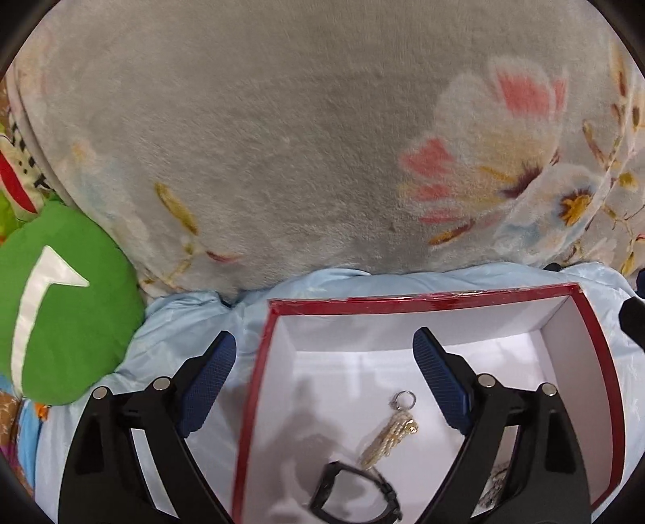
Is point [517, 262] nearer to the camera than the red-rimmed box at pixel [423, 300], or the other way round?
the red-rimmed box at pixel [423, 300]

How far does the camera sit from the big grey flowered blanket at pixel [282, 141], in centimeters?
17.4 cm

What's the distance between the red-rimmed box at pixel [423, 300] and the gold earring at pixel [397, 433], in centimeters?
12.2 cm

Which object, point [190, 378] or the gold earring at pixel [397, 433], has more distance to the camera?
the gold earring at pixel [397, 433]

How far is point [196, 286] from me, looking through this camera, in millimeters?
321 mm

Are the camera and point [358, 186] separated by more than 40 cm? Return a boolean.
false

